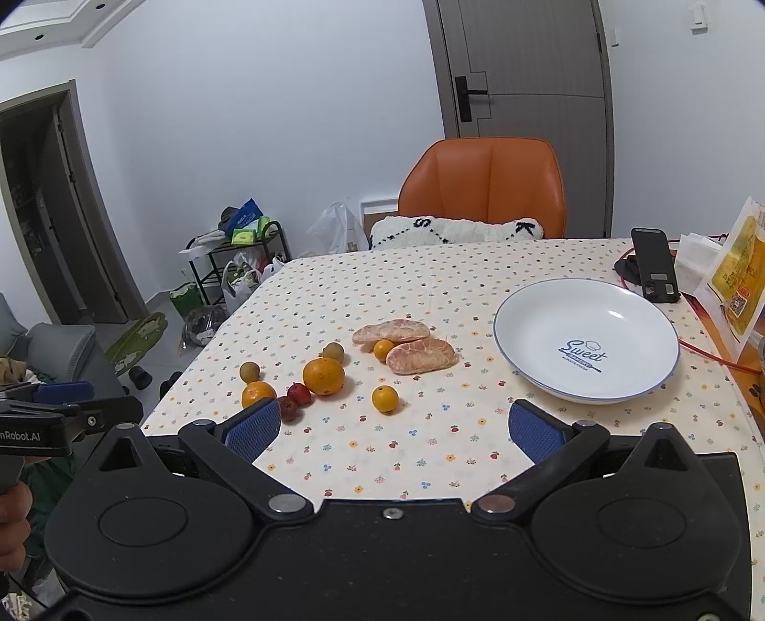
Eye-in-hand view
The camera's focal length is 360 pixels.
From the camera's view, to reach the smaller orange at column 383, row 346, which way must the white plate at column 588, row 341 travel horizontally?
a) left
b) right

a

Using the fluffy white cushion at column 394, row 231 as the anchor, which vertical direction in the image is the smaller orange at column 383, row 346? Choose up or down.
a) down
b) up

a

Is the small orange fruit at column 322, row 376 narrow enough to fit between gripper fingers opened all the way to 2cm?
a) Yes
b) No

b

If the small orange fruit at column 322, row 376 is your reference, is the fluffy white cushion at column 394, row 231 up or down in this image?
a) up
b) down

a

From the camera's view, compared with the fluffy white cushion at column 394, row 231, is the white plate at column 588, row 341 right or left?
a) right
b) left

a

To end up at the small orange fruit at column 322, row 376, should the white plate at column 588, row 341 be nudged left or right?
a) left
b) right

a

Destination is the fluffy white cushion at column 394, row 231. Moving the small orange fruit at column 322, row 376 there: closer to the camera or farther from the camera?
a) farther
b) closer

a

